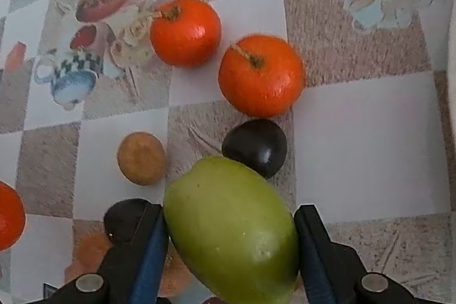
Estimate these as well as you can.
After rotating the image 180 degrees, would the small brown fruit at (142, 159) be shown higher than the green mango?
A: no
B: yes
Answer: A: no
If the robot pushed the small brown fruit at (142, 159) sideways toward the green mango, would it push to the right or left, as seen by the camera?
A: left
B: right
Answer: B: right
If you guide a person facing the camera toward the small brown fruit at (142, 159) by clock directions, with 12 straight ahead, is it closer to 3 o'clock or 9 o'clock?
A: 3 o'clock
B: 9 o'clock
Answer: A: 3 o'clock
Would the dark plum need a longer hook than the green mango to pull it in to the camera?
A: no
B: yes
Answer: B: yes
Sorting objects by depth in ascending order, with depth measured from the camera, which comes last, the green mango or the small brown fruit at (142, 159)?
A: the small brown fruit
B: the green mango
Answer: A: the small brown fruit
